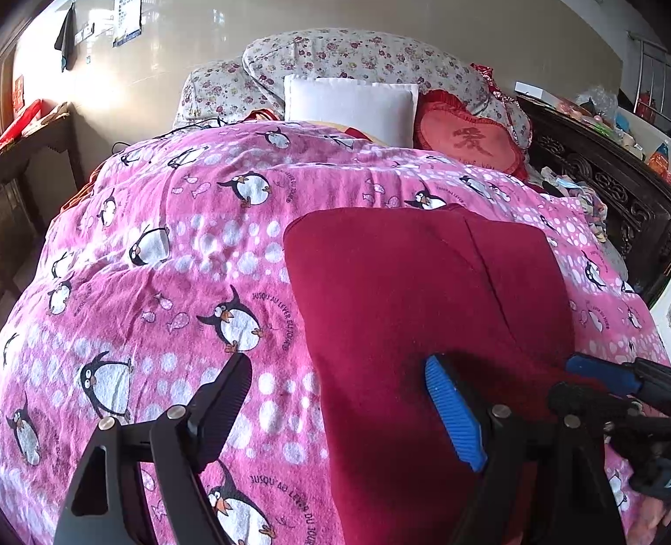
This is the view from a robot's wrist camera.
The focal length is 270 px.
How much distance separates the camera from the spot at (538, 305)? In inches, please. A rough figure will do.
5 in

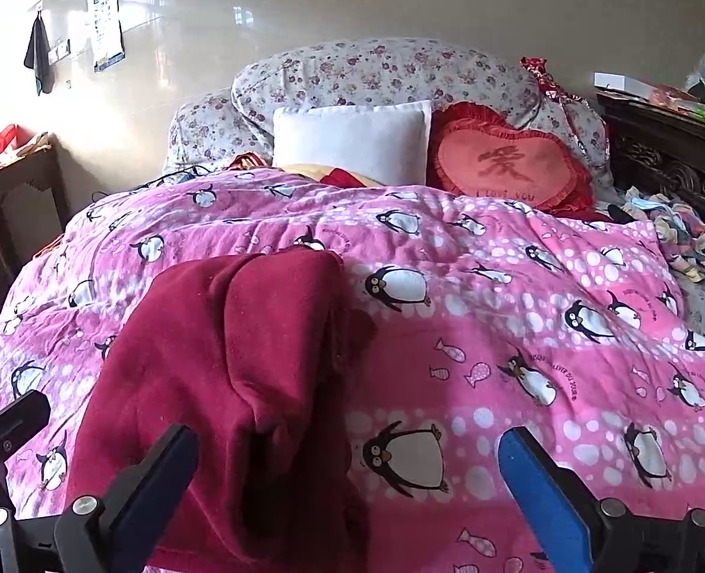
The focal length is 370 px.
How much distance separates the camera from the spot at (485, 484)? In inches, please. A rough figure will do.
7 in

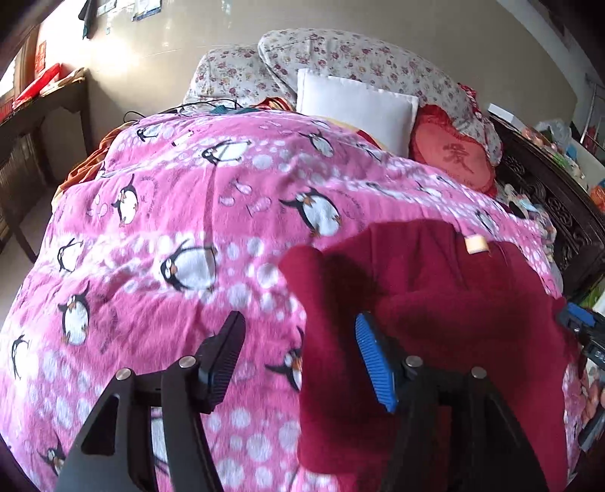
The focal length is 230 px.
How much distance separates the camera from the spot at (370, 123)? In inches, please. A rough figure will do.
22 in

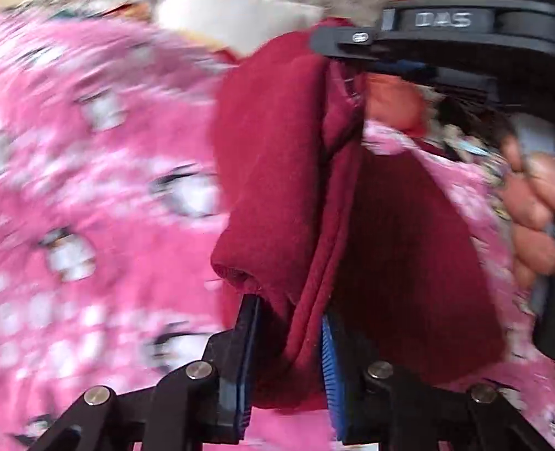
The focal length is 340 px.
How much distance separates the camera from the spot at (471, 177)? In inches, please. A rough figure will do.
28 in

